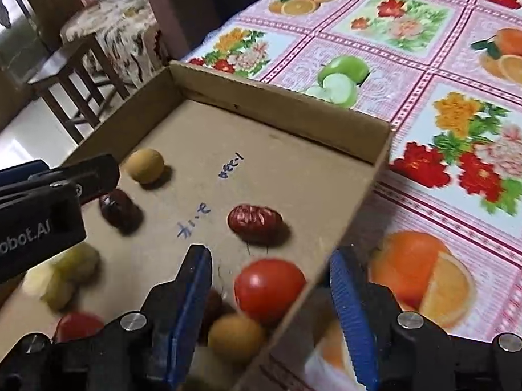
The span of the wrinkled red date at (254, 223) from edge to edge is 21 millimetres.
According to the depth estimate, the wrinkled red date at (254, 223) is 192 millimetres from the camera.
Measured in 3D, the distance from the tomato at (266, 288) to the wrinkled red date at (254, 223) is 44 millimetres.
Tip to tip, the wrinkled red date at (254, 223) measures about 31 millimetres.
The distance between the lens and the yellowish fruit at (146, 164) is 238 millimetres.
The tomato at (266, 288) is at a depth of 156 millimetres.
